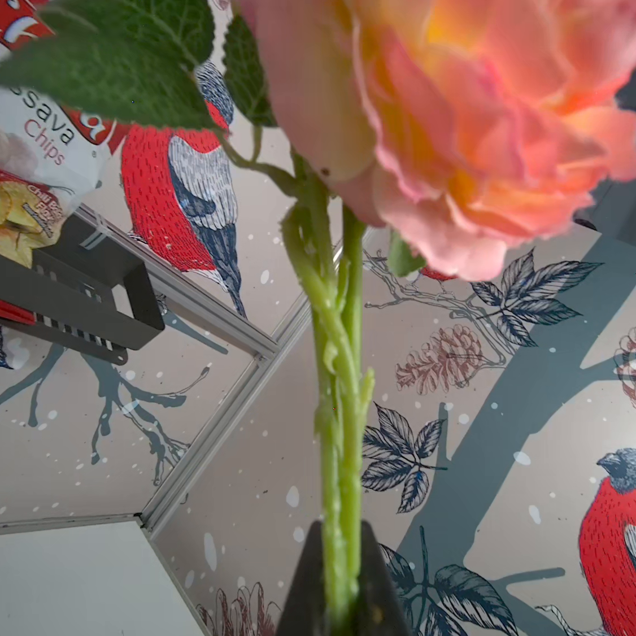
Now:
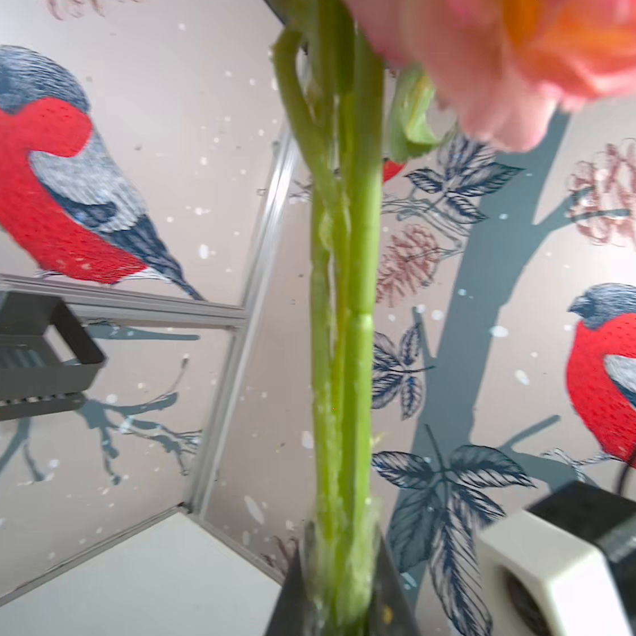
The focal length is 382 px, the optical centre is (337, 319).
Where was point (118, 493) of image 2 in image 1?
[90, 474]
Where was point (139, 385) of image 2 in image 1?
[158, 374]
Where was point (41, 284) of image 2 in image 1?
[131, 243]
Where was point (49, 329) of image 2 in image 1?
[118, 285]
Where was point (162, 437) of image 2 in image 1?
[154, 435]
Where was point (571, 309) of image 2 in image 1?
[600, 462]
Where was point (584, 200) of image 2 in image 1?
[634, 364]
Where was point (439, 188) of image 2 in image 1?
[497, 303]
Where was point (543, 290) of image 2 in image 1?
[575, 433]
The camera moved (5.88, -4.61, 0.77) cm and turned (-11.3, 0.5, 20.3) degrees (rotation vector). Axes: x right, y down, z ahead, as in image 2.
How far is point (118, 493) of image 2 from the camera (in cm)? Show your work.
Same point in image 1: (90, 474)
Lens distortion: small, but non-square pixels can throw off triangulation
Depth by eye ~ 70.9 cm
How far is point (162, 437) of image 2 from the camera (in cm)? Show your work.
Same point in image 1: (154, 435)
Lens distortion: small, but non-square pixels can throw off triangulation
Depth by eye ~ 77.0 cm
